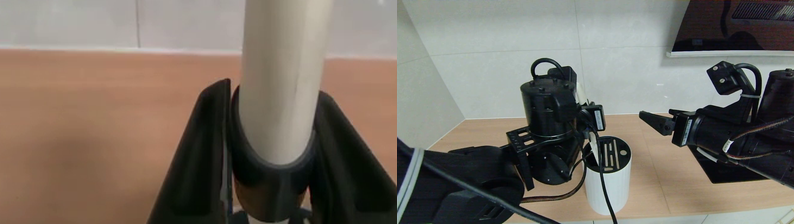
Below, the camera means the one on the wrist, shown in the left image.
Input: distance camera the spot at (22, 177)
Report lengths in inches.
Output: Approximately 19.3 inches
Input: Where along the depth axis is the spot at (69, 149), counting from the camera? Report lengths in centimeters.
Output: Approximately 52.7 centimeters
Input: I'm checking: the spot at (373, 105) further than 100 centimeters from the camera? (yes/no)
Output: No
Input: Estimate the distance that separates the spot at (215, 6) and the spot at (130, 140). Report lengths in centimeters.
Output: Approximately 28.3 centimeters
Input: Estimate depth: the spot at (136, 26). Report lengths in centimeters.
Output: Approximately 69.6 centimeters
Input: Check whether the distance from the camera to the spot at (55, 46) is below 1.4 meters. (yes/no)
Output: Yes
